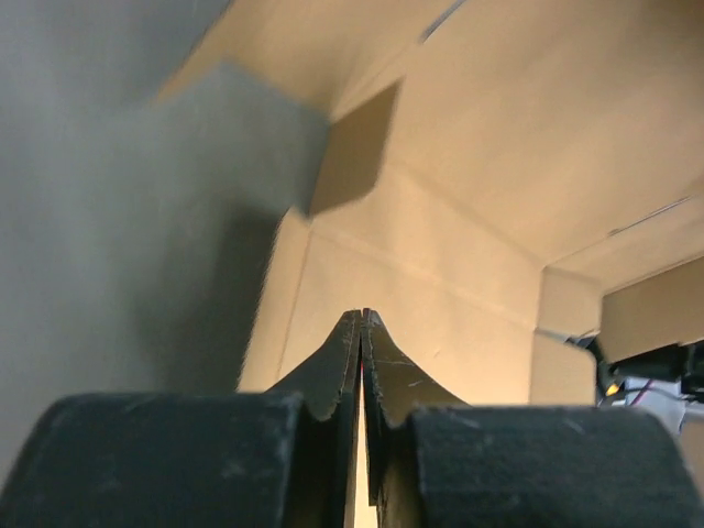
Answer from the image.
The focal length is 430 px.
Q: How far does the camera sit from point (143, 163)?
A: 16.8 cm
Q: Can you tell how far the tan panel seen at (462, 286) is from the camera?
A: 30.4 cm
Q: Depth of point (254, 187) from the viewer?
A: 20.1 cm
